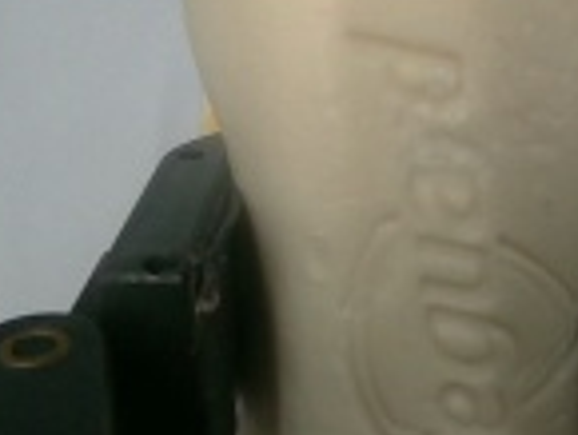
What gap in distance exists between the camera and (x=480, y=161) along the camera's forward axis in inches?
2.62

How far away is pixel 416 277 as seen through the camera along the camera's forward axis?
71mm

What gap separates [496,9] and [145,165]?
0.15 metres

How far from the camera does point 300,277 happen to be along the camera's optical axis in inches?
2.95

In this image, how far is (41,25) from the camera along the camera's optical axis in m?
0.21

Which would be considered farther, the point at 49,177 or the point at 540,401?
the point at 49,177

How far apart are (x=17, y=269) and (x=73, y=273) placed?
13 mm

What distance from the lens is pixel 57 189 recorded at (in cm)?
20.6

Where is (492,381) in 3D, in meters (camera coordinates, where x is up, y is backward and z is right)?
(-0.014, -0.073, 0.017)

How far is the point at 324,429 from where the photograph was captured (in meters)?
0.08

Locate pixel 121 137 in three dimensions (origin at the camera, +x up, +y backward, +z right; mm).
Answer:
(19, -207, -39)

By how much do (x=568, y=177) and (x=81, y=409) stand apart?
0.04 metres

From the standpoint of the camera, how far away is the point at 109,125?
0.680ft

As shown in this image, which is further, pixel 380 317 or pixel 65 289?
pixel 65 289

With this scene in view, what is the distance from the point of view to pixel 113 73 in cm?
20.8

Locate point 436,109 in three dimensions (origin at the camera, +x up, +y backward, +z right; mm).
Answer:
(8, -64, 11)

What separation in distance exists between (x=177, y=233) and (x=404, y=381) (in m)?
0.02

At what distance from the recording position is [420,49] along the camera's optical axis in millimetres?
61

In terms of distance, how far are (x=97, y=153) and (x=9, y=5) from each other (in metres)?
0.04
